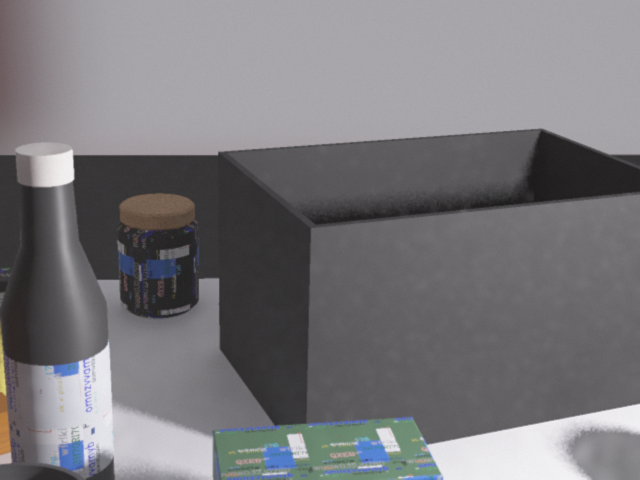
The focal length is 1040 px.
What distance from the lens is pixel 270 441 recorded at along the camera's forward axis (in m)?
0.569

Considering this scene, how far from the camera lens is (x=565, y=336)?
0.747 metres

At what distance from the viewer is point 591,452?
0.726 meters

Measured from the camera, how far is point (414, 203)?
89.3 cm

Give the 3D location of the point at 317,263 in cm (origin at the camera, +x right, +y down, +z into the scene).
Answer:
(-0.2, 1.5, 65.1)

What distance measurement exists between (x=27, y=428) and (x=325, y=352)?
0.631 feet

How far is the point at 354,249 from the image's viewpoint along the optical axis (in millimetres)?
658

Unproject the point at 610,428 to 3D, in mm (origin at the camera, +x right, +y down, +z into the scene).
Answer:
(213, 138, 759)

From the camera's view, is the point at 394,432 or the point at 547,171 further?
the point at 547,171

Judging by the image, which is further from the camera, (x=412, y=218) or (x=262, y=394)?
(x=262, y=394)

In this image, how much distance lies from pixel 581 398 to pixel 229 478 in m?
0.339

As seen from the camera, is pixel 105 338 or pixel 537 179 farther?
pixel 537 179

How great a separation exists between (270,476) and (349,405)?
16.5 centimetres

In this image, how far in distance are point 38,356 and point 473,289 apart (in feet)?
0.957

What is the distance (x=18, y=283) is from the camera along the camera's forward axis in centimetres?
57.3

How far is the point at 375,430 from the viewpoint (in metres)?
0.584

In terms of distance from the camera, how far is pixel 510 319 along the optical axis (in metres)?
0.723

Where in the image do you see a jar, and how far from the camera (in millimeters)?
[158,255], 902 millimeters
